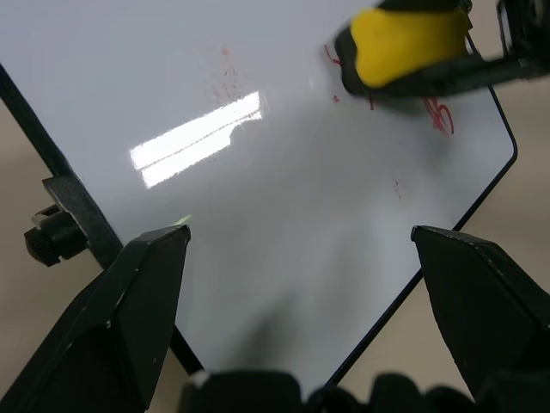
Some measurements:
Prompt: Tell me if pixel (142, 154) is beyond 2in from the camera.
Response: Yes

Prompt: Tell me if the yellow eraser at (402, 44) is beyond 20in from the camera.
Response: No

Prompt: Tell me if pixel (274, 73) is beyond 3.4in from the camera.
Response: Yes

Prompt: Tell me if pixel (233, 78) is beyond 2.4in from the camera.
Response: Yes

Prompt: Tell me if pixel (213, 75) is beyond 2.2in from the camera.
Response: Yes

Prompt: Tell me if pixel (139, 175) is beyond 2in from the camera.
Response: Yes

